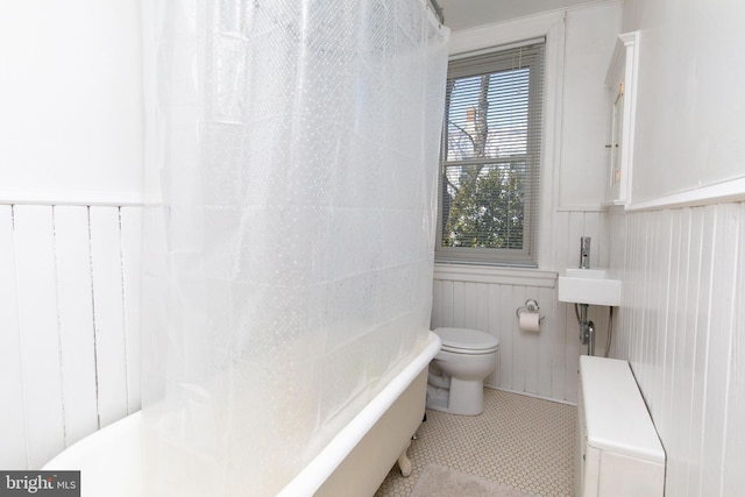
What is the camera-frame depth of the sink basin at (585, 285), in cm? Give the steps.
Edge pixels: (557, 284), (621, 289)
Physical span parallel to the image plane ≈ 34.1 cm
Apparent span = √((621 - 557)² + (289 - 284)²) = 64 px
Focal length ≈ 370 px
Depth = focal length × physical span / apparent span = 370 × 34.1 / 64 = 197.1 cm
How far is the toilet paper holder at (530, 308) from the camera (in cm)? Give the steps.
Edge pixels: (516, 309), (544, 317)
Physical span parallel to the image plane ≈ 19.6 cm
Apparent span = √((544 - 516)² + (317 - 309)²) = 29 px
Depth = focal length × physical span / apparent span = 370 × 19.6 / 29 = 250.1 cm
